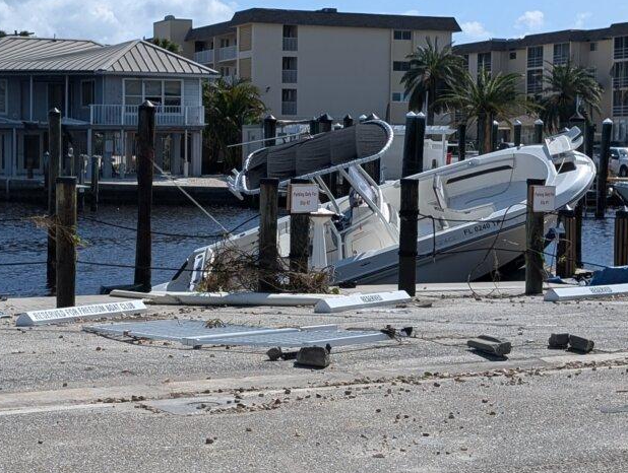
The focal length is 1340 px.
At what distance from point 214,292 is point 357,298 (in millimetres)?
2010

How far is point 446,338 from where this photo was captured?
1336cm

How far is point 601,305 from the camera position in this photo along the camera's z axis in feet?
56.0

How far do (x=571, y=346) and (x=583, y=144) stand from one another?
165 ft

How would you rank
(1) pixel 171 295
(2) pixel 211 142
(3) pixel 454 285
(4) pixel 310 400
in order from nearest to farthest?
(4) pixel 310 400
(1) pixel 171 295
(3) pixel 454 285
(2) pixel 211 142

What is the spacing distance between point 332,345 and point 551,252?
20855mm

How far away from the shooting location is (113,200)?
61009 mm

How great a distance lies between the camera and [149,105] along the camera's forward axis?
2199cm

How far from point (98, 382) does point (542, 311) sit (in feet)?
23.3

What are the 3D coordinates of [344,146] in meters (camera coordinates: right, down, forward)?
(0.57, -1.66, 24.64)

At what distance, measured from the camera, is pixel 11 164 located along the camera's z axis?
7047cm

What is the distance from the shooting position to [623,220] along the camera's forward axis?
2625cm

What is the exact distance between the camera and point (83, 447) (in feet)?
27.4

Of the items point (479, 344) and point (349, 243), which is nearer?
point (479, 344)

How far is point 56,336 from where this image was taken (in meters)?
13.3

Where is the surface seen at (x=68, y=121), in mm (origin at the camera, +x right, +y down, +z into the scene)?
(-12368, -5811, 67058)

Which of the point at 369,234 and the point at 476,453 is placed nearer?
the point at 476,453

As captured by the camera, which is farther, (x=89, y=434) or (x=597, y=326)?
(x=597, y=326)

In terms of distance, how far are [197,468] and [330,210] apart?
12.0 meters

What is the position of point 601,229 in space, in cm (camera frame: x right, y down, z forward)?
(1067, -25, 4993)

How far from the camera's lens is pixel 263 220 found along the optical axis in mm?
17553

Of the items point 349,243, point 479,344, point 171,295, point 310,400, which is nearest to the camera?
point 310,400

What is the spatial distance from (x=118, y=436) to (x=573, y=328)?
22.8 feet
